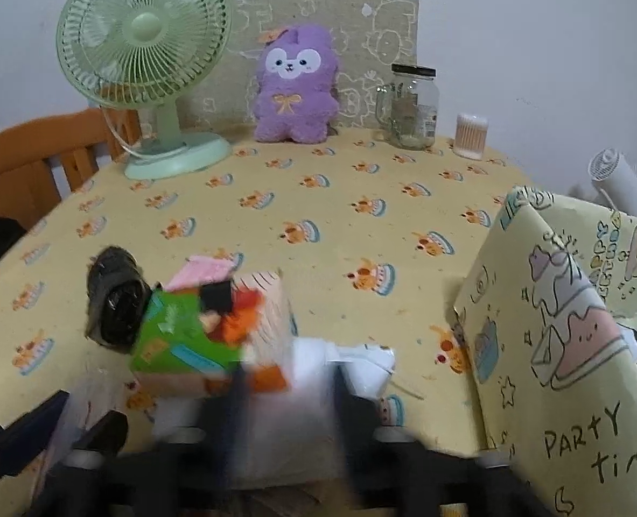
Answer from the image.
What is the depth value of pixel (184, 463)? 64 mm
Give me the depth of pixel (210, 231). 294 mm
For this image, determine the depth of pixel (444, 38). 493 mm
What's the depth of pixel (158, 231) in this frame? 297 mm
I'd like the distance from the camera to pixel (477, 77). 529 mm
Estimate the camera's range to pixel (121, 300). 156 mm
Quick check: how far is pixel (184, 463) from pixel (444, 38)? 692 mm
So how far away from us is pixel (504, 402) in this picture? 120 mm
